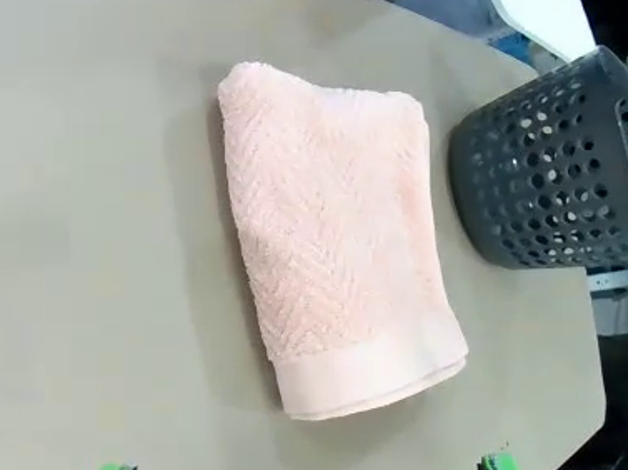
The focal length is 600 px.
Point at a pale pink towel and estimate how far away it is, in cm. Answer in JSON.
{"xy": [328, 164], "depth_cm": 42.0}
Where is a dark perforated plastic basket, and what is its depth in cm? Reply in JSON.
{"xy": [562, 180], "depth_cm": 54.1}
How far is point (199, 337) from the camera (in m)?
0.396
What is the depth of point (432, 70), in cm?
65.7
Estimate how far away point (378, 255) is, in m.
0.444
